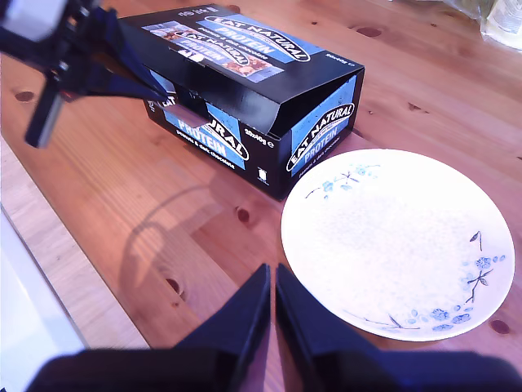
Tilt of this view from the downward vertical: 38 deg
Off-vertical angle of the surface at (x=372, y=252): 90 deg
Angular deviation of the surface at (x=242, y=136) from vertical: 1 deg
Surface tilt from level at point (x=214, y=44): 11 deg
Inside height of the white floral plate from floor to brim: 3.0 cm
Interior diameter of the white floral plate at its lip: 18.1 cm
